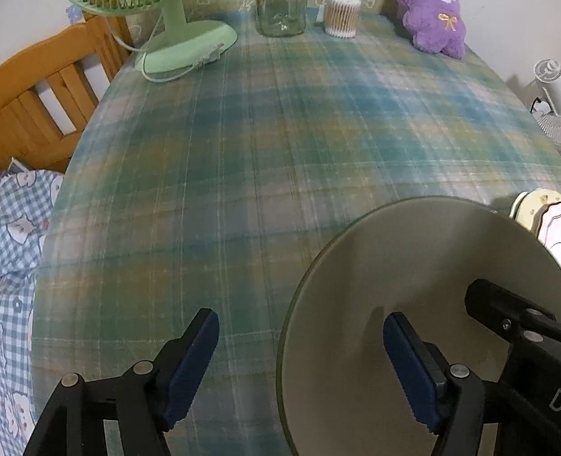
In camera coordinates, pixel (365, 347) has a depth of 10.6cm.
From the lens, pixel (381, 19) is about 41.3cm away.
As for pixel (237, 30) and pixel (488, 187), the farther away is pixel (237, 30).
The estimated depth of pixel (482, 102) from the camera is 29.5cm.
